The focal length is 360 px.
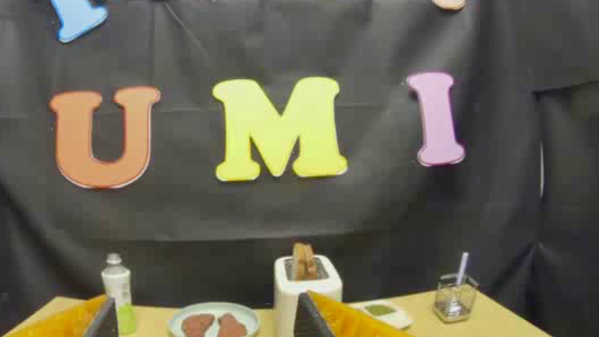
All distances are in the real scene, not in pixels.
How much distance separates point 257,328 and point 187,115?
1.999ft

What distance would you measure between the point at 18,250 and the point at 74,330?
0.97m

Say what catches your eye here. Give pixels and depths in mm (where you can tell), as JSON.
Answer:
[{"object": "pale round plate", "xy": [214, 326], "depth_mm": 708}, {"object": "clear glass cup", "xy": [456, 297]}, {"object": "white toaster", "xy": [288, 318]}]

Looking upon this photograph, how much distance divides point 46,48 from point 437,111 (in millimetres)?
1151

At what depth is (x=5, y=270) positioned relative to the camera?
2.435ft

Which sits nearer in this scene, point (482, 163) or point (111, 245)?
point (111, 245)

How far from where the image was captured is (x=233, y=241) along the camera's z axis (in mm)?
882

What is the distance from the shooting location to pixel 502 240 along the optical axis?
1.01 metres

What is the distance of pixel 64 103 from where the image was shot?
2.681 feet

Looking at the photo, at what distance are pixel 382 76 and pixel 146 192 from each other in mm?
727

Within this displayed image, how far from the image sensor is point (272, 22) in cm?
92.8

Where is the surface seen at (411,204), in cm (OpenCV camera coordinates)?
(31.5, 11.1, 96.6)

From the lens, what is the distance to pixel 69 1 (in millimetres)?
810

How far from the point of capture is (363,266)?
94.2 centimetres

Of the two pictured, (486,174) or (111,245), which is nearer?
(111,245)

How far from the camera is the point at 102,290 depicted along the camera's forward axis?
81.2 cm

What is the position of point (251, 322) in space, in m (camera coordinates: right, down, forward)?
(-0.086, 0.394, 0.740)
